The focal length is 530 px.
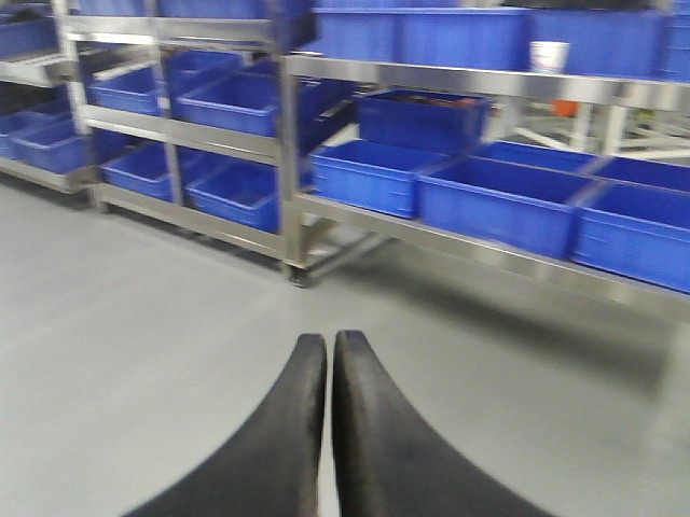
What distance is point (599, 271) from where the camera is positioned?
1450 mm

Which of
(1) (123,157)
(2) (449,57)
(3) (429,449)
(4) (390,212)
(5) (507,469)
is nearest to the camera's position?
(3) (429,449)

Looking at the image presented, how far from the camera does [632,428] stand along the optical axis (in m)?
1.249

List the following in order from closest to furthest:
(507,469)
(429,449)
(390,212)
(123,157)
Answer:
(429,449), (507,469), (390,212), (123,157)

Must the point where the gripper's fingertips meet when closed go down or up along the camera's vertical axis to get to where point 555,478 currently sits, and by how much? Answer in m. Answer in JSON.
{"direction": "down", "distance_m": 0.543}

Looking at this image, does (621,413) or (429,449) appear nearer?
(429,449)

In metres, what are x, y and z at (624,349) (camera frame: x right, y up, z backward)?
(0.831, -0.327, -1.521)

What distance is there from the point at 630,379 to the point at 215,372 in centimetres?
109.4

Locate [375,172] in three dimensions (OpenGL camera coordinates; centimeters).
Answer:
(15.0, 21.1, -181.3)

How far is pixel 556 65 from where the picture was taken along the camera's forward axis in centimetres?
135.9

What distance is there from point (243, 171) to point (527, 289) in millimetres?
1382

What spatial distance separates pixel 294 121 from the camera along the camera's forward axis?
191.2cm

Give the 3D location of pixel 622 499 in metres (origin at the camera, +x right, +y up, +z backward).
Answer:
(0.654, -0.596, -1.200)

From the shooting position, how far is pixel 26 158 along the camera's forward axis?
2975 mm

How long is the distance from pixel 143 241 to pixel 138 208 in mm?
233

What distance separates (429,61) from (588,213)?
2.045ft

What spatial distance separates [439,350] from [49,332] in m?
1.327

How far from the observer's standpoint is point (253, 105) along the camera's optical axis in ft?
8.126

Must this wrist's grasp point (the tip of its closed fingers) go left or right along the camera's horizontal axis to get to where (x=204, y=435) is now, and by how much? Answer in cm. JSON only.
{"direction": "left", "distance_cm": 29.2}

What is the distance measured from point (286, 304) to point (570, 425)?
88.3 cm

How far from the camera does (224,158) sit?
8.411ft

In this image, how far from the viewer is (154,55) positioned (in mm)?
2259

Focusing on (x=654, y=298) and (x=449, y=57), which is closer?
(x=654, y=298)

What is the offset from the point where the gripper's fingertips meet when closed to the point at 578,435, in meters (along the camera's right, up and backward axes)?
(0.565, -0.432, -1.108)

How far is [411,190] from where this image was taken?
175.7cm

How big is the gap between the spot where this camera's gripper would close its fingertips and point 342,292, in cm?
169.2

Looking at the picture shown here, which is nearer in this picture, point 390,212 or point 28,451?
point 28,451
